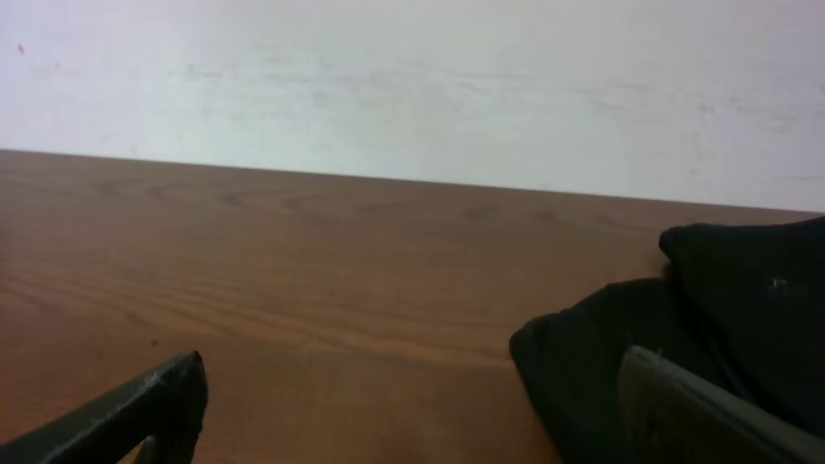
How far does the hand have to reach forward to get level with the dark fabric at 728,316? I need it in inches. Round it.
8 inches
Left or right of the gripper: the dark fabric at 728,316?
right
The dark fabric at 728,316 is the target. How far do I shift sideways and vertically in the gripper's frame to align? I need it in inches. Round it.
right: 10 inches; down: 5 inches
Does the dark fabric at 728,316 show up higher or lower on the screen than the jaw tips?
higher
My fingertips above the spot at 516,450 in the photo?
yes
